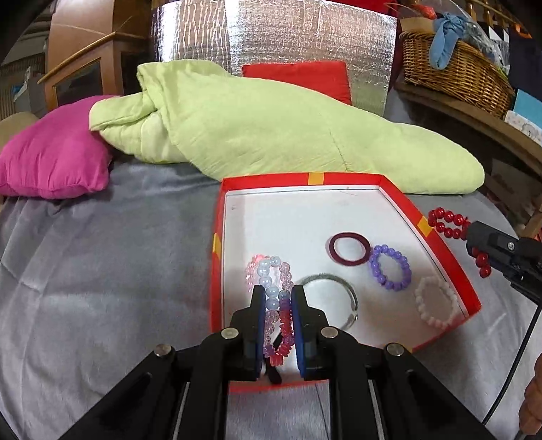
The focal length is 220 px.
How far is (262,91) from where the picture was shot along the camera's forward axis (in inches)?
11.97

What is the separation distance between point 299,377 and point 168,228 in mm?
239

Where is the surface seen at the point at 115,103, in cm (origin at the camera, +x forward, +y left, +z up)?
(27.7, 28.4, 22.0)

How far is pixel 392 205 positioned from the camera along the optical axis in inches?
12.18

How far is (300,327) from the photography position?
8.2cm

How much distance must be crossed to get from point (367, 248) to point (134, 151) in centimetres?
39.0

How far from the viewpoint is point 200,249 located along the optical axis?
244 millimetres

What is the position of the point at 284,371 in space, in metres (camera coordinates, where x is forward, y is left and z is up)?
(0.140, -0.011, -0.119)

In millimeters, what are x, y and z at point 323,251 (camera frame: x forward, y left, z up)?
(235, -59, -35)

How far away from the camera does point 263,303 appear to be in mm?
103

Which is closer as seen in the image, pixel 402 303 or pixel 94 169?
pixel 402 303

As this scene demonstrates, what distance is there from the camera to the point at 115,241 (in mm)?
253

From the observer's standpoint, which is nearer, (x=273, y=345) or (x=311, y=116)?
(x=273, y=345)

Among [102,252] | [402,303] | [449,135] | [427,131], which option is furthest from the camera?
[449,135]

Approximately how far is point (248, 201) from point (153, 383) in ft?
0.896

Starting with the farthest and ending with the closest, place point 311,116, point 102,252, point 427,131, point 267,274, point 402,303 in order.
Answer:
point 427,131 > point 311,116 > point 102,252 > point 402,303 > point 267,274

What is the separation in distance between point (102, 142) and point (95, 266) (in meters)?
0.249

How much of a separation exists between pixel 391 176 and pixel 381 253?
18.5 centimetres

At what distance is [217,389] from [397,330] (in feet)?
0.594

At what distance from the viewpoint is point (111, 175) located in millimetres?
353

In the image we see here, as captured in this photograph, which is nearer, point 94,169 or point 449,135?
point 94,169

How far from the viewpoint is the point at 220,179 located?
0.345 metres

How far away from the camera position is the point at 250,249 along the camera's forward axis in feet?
0.789
